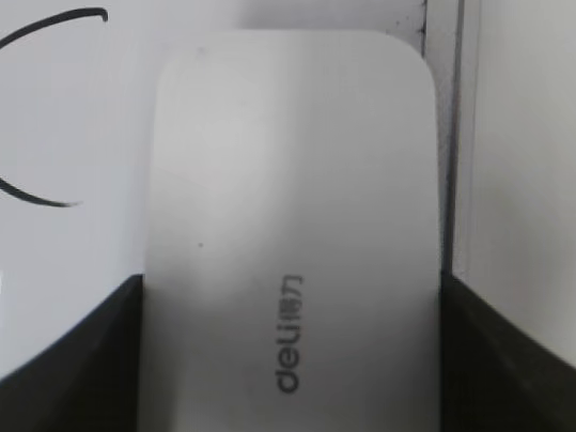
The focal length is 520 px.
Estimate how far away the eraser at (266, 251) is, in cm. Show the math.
Physical size: about 5.8 cm
Opposite edges: (146, 251), (439, 251)
Apparent size = 439 - 146 = 293 px
Distance = focal length * physical size / apparent size = 520 * 5.8 / 293 = 10.3 cm
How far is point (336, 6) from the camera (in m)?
0.191
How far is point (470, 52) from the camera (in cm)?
19.0
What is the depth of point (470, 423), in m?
0.092
